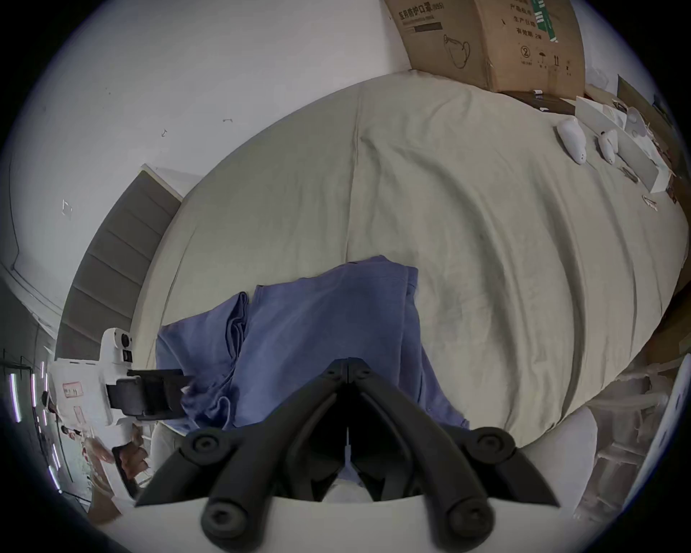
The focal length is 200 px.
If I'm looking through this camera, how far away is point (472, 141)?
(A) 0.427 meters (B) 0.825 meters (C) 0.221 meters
C
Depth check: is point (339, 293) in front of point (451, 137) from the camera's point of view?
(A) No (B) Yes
B
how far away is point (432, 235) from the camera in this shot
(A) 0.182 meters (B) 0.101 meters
A
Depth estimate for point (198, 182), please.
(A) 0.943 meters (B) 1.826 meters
A
